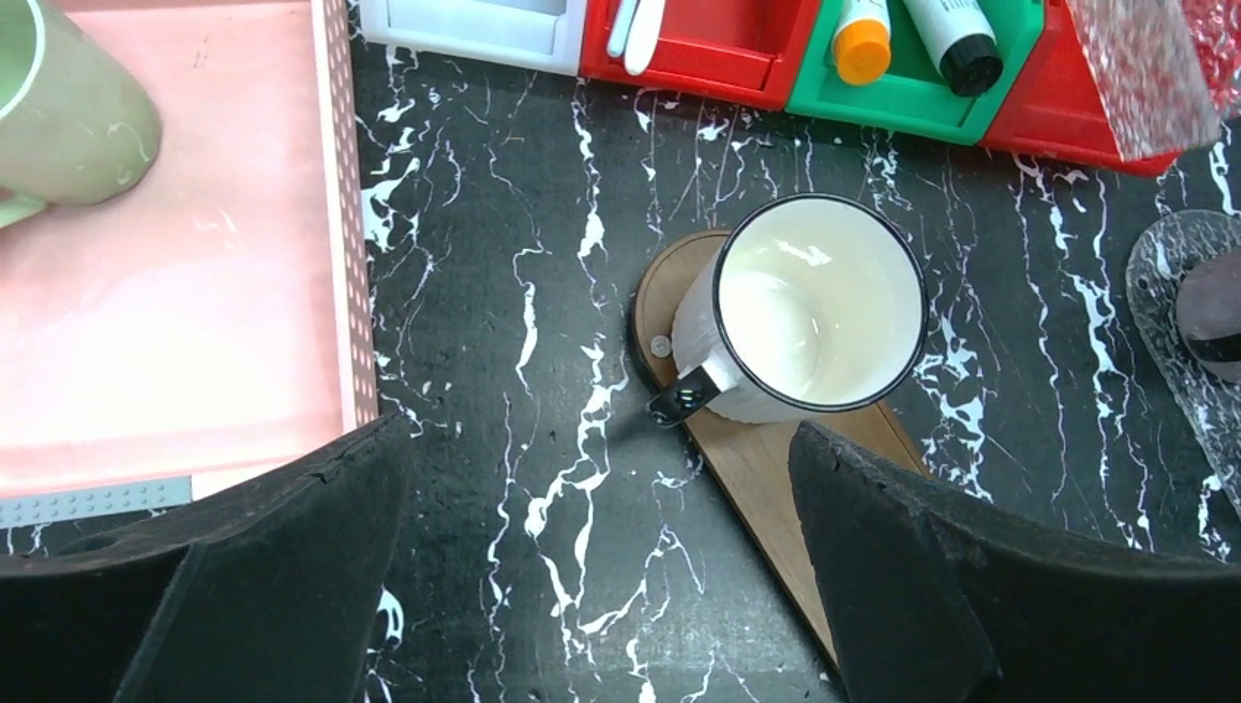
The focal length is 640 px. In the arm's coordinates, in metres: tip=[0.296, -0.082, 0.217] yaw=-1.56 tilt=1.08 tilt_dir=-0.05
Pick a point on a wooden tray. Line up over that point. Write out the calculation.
Wooden tray: at (742, 450)
Spot straight below the gripper: (563, 462)
Gap right in the image ≈ 0.091 m
Gap up in the image ≈ 0.005 m
Image right, in the arm's axes = (cos(yaw), sin(yaw)) = (cos(-1.56), sin(-1.56)) = (0.011, -1.000)
Image up, in the arm's axes = (-sin(yaw), cos(yaw)) = (1.000, 0.011)
Move = gap right × image right + gap up × image up = 0.091 × (0.011, -1.000) + 0.005 × (1.000, 0.011) = (0.006, -0.091) m
Target = tip + move = (0.296, -0.082) + (0.006, -0.091) = (0.302, -0.173) m
Distance to move = √(0.006² + (-0.091)²) = 0.091 m
Lined up before the move (within 0.02 m)? 0.091 ≥ 0.02, so no
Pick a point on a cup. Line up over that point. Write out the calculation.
Cup: at (799, 322)
Spot straight below the gripper: (563, 462)
Gap right in the image ≈ 0.090 m
Gap up in the image ≈ 0.051 m
Image right, in the arm's axes = (cos(yaw), sin(yaw)) = (cos(-1.56), sin(-1.56)) = (0.011, -1.000)
Image up, in the arm's axes = (-sin(yaw), cos(yaw)) = (1.000, 0.011)
Move = gap right × image right + gap up × image up = 0.090 × (0.011, -1.000) + 0.051 × (1.000, 0.011) = (0.052, -0.089) m
Target = tip + move = (0.296, -0.082) + (0.052, -0.089) = (0.348, -0.171) m
Distance to move = √(0.052² + (-0.089)²) = 0.103 m
Lined up before the move (within 0.02 m)? 0.103 ≥ 0.02, so no
